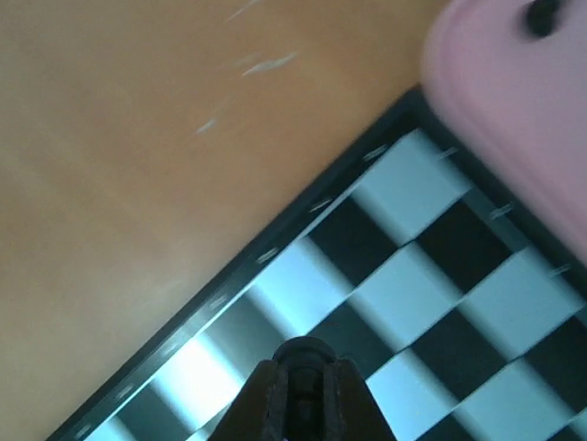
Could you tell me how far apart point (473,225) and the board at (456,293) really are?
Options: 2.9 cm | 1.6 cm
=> 2.9 cm
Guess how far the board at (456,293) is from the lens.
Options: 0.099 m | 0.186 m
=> 0.186 m
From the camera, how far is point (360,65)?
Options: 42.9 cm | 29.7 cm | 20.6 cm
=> 20.6 cm
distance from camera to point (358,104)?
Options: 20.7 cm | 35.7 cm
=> 20.7 cm
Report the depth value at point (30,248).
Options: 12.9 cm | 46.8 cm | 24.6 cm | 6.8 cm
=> 24.6 cm
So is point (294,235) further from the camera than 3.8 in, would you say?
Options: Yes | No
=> Yes
